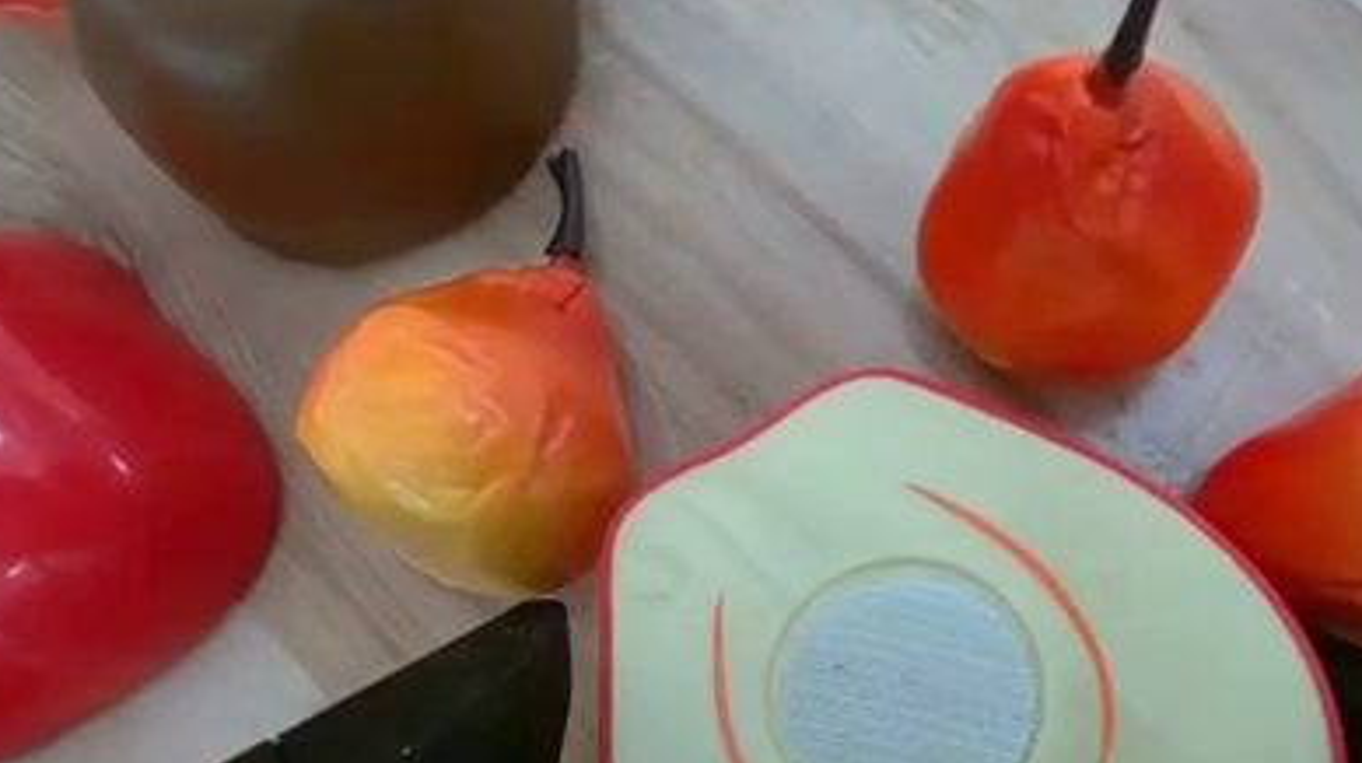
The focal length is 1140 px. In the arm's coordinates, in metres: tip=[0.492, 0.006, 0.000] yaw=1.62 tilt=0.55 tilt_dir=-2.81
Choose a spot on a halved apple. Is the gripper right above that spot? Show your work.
Halved apple: at (971, 729)
Where the gripper would land: (901, 650)
Offset right in the image ~ 0.007 m
Offset up in the image ~ -0.006 m
Image right, in the arm's axes = (cos(yaw), sin(yaw)) = (cos(1.62), sin(1.62)) = (-0.049, 0.999)
Image up, in the arm's axes = (-sin(yaw), cos(yaw)) = (-0.999, -0.049)
Move = offset right * image right + offset up * image up = 0.007 * (-0.049, 0.999) + (-0.006) * (-0.999, -0.049) = (0.006, 0.007) m
Target = tip + move = (0.492, 0.006) + (0.006, 0.007) = (0.498, 0.013) m
Distance to move = sqrt(0.006**2 + 0.007**2) = 0.009 m
Lined up (within 0.02 m)? 0.009 < 0.02, so yes
